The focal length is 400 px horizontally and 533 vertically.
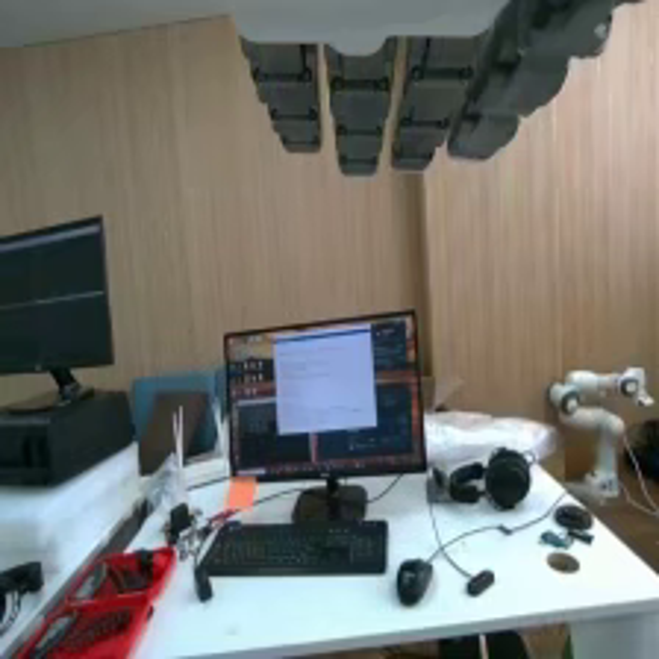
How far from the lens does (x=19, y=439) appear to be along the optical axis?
3.546 ft

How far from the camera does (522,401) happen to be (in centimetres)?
261.5

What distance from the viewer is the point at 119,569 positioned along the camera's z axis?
3.115ft

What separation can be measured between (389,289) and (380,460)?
1.78 meters

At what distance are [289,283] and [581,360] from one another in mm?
1972

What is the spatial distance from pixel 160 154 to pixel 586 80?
9.133ft

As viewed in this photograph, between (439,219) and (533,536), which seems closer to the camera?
(533,536)

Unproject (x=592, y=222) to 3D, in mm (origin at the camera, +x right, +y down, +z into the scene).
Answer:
(1674, -516, 2583)

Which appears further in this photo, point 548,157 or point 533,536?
point 548,157

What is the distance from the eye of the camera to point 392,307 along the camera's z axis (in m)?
2.77

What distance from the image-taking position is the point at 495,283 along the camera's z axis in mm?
2561

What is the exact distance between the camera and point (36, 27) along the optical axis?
2530mm

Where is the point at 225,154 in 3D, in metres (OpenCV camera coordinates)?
(-0.731, -0.881, 2.706)

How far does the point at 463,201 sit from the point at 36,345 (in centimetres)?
225.2

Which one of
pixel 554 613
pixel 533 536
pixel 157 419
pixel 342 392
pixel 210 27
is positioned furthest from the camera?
pixel 210 27

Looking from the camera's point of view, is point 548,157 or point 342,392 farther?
point 548,157

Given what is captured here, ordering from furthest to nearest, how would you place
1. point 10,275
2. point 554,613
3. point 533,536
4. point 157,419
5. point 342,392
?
point 157,419
point 10,275
point 342,392
point 533,536
point 554,613

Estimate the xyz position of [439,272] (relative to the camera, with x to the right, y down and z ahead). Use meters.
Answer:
(0.669, -0.266, 2.546)

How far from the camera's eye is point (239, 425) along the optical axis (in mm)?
1136

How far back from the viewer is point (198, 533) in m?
1.07

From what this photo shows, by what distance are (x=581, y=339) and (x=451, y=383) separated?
3.194ft

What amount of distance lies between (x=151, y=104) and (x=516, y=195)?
2432 millimetres

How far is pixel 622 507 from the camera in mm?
2433
